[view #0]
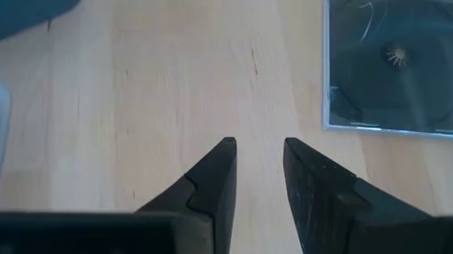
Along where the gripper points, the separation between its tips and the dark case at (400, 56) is 15.5 cm.
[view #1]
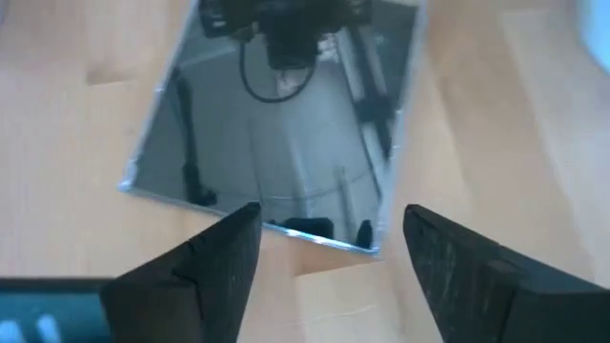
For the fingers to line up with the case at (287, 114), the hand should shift 1.9 cm to the left.
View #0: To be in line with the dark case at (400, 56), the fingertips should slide 13.2 cm to the right.
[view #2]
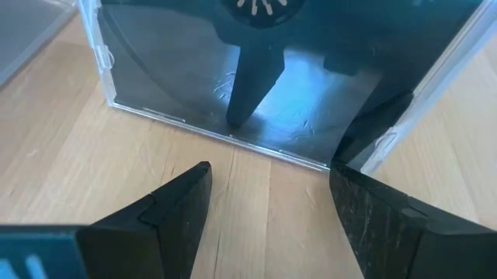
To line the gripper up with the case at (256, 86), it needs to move 0.7 cm to the left.
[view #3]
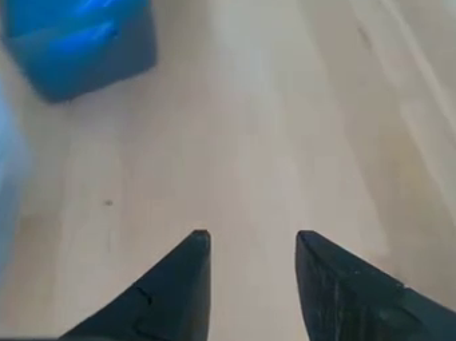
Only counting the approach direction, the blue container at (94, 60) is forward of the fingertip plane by 29.5 cm.
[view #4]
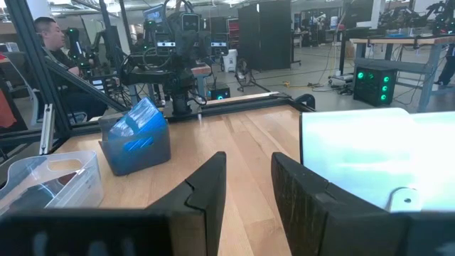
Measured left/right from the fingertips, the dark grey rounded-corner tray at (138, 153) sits 18.4 cm to the left.
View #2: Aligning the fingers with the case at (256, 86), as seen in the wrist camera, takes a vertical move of 4.2 cm up.
